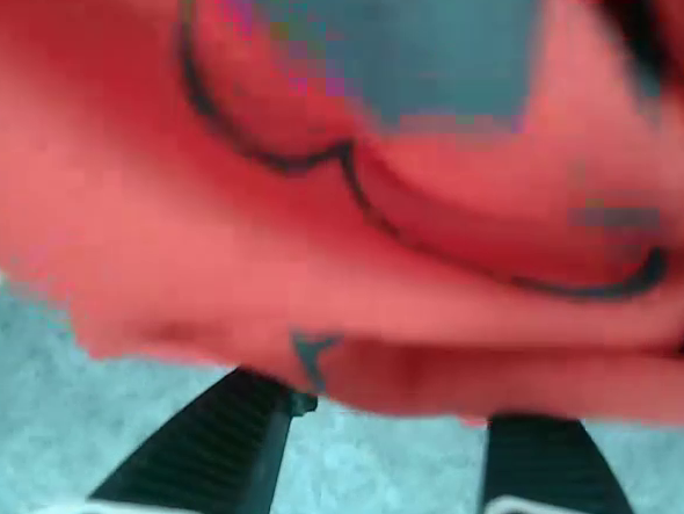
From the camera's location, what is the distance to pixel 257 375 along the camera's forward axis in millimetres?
116

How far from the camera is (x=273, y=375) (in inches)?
4.62

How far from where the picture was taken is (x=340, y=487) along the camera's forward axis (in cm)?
17.2

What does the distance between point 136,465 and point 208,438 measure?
13mm

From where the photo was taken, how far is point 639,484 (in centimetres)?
15.3

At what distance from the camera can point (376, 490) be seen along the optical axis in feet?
0.56

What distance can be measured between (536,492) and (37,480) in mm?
183

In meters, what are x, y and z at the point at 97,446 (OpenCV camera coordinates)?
(-0.080, 0.062, 0.173)

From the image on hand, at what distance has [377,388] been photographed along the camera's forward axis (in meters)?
0.12

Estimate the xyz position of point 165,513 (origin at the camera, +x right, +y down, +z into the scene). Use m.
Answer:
(-0.025, 0.036, 0.075)

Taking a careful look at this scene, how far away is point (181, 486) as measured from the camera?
0.08 metres

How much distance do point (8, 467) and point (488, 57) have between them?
0.20 metres

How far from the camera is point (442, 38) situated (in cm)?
9.2

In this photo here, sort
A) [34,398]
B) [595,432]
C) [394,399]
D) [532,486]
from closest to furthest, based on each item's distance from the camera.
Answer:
[532,486] < [394,399] < [595,432] < [34,398]

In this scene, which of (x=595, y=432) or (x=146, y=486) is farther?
(x=595, y=432)

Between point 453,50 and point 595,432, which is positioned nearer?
point 453,50

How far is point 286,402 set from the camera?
11.6 centimetres

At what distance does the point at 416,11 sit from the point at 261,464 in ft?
0.27

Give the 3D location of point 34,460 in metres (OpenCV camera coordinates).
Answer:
(-0.106, 0.070, 0.183)

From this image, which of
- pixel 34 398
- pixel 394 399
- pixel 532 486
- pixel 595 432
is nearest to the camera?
pixel 532 486

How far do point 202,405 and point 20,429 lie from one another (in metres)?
0.11

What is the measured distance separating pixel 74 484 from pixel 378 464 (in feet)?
0.36
